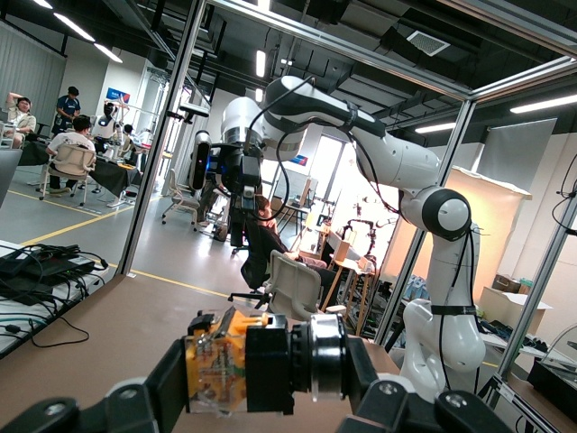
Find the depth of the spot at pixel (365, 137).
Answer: 29.5in.
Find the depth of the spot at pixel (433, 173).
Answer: 33.1in.
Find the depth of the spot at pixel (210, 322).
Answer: 5.8in.
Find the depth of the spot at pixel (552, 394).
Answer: 63.0in.
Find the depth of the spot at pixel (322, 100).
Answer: 27.7in.
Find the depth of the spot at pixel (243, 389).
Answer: 5.4in.
